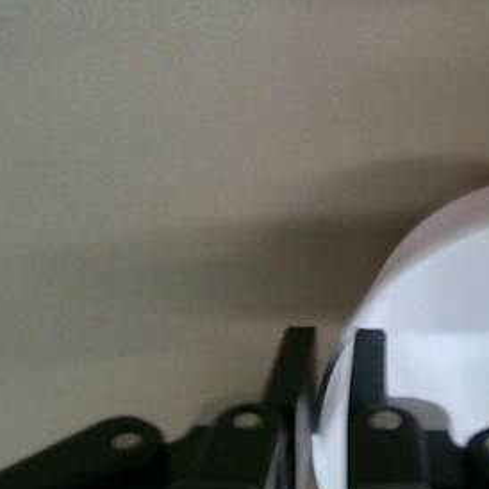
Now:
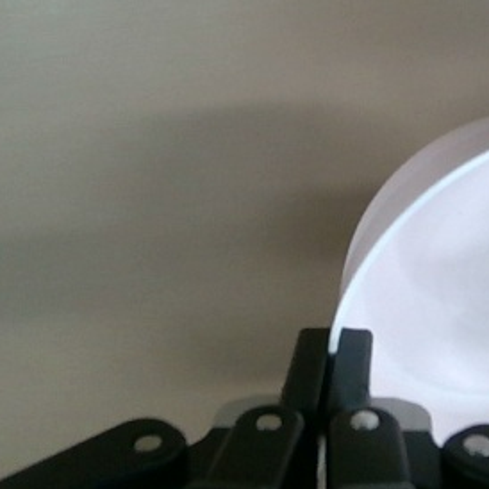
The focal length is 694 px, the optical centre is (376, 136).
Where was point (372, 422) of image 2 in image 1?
on the gripper
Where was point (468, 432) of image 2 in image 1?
on the gripper
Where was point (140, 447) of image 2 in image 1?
on the gripper
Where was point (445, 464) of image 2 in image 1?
on the gripper
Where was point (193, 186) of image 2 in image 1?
out of view
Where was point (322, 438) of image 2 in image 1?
on the gripper
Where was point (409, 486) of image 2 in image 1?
on the gripper
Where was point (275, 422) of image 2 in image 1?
on the gripper
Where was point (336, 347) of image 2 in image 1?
on the gripper
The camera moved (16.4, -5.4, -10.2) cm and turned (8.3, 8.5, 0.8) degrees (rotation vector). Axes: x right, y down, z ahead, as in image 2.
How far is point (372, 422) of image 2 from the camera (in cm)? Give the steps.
Match in image 1: it moves with the camera, so can't triangulate
Estimated depth ~ 11.9 cm
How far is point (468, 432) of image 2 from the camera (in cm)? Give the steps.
Match in image 1: it moves with the camera, so can't triangulate
Estimated depth ~ 11.6 cm
